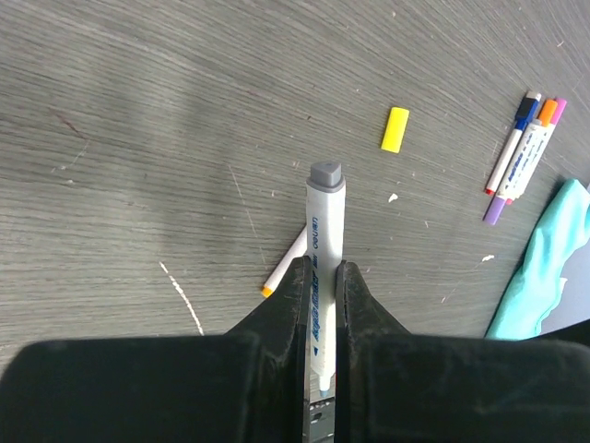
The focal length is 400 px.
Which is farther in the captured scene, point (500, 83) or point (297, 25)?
point (500, 83)

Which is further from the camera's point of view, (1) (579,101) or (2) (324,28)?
(1) (579,101)

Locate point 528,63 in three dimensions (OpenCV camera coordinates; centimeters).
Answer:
(22.6, -15.3, 36.7)

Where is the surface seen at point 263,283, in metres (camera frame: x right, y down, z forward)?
(-0.020, 0.040, 0.261)

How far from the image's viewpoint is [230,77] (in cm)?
19.9

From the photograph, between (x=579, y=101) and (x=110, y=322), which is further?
(x=579, y=101)

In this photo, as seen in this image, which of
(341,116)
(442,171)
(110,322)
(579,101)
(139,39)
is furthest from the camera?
(579,101)

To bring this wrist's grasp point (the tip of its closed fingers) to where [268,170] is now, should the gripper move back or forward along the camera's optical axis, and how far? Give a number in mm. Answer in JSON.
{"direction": "forward", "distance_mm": 82}

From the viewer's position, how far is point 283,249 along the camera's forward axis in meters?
0.260

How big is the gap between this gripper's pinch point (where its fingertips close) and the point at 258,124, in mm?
103

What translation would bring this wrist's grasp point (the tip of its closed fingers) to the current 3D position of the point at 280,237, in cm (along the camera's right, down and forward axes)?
(-1.8, -0.9, 10.6)

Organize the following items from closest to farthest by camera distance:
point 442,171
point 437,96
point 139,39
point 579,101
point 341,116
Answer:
1. point 139,39
2. point 341,116
3. point 437,96
4. point 442,171
5. point 579,101

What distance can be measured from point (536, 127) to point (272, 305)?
42.2 cm

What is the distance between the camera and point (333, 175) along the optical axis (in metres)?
0.115

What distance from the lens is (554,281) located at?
0.567 metres

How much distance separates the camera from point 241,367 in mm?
35

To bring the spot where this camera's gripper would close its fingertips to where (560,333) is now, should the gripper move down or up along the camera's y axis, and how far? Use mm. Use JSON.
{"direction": "down", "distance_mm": 34}

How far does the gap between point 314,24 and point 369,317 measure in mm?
180

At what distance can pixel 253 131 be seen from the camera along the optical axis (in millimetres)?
217

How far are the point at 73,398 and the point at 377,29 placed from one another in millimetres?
257

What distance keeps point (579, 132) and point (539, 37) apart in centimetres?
22.5

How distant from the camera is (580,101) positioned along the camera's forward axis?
48.0 centimetres

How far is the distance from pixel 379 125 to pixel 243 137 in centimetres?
10.6

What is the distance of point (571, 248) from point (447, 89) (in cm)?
39.8

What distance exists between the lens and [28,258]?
174 millimetres

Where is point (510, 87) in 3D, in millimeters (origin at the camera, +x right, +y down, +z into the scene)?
(204, -128, 362)

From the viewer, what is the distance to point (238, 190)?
0.224 metres
